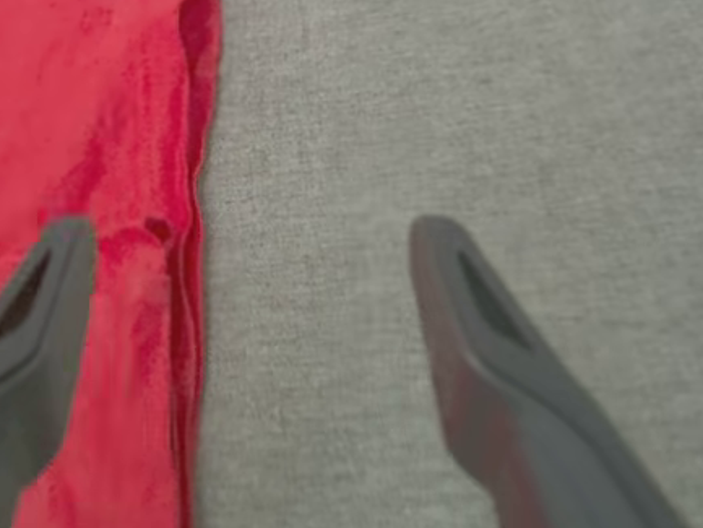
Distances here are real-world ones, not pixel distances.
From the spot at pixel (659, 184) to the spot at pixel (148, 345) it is 4.8 inches.
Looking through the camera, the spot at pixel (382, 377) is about 6.9 inches away.
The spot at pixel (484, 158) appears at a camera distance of 7.8 inches.
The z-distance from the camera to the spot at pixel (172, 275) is 7.1 inches.
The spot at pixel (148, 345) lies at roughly 6.7 inches from the camera.
